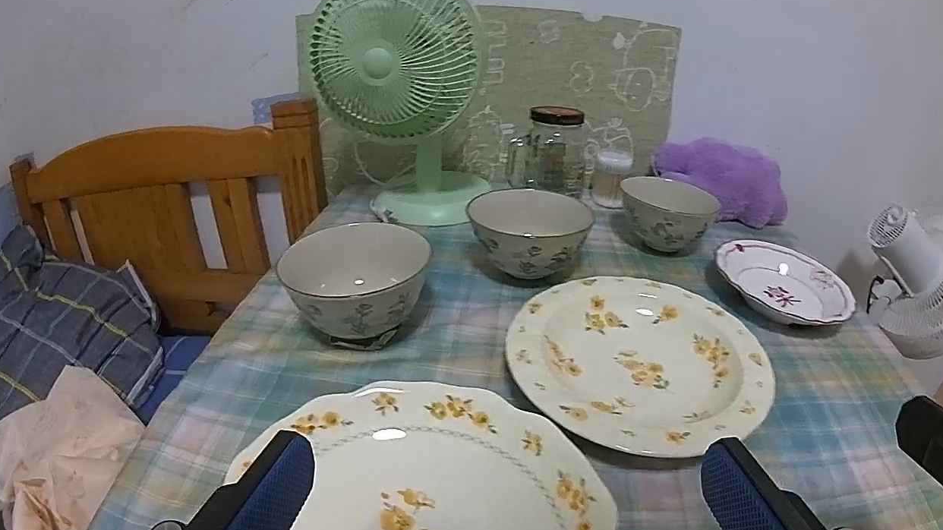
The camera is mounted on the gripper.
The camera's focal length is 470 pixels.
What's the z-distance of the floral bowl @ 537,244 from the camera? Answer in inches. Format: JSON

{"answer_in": 16.1}

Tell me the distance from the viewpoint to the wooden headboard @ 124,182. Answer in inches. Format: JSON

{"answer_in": 27.1}

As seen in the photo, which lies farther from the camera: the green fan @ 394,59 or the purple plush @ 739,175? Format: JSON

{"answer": "purple plush"}

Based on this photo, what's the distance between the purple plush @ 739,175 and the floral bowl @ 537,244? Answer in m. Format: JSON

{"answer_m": 0.406}

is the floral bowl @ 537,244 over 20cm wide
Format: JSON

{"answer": false}

